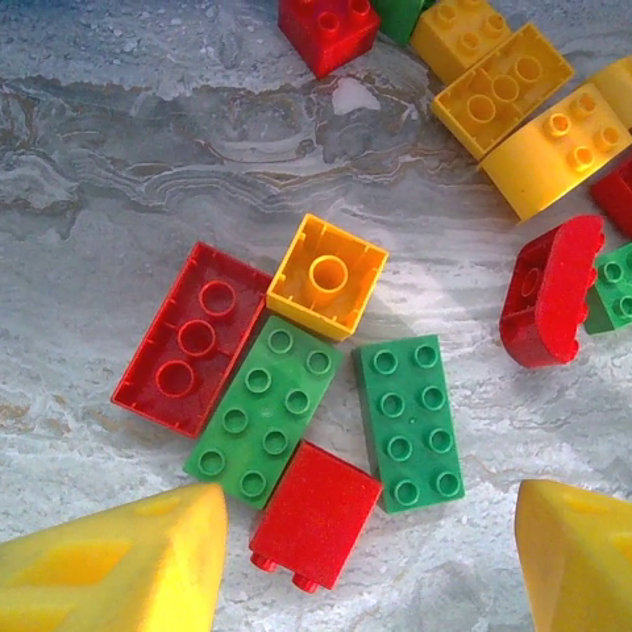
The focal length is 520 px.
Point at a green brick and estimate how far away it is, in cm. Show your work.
Location: (260, 420)
Edge pixels: (226, 391), (301, 432)
Apparent size = √((301 − 226)² + (432 − 391)²) = 85 px
Real size ≈ 3.1 cm
Depth = focal length × real size / apparent size = 520 × 3.1 / 85 = 19.0 cm
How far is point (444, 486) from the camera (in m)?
0.193
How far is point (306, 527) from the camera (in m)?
0.172
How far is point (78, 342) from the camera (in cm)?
19.6
